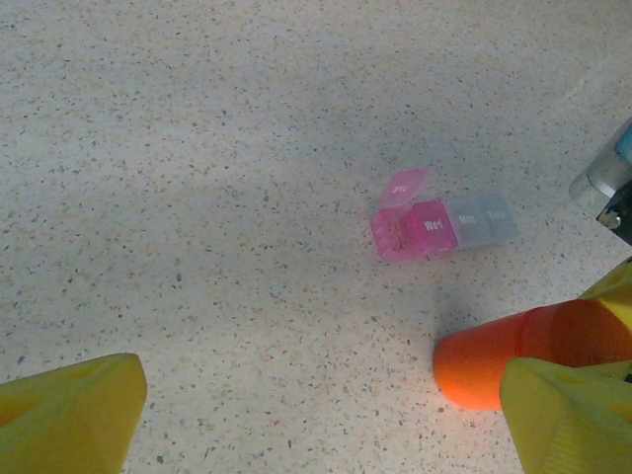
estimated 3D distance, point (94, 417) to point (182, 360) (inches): 6.7
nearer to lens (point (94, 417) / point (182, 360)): point (94, 417)
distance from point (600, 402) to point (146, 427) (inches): 8.8
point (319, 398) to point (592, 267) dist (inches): 10.6
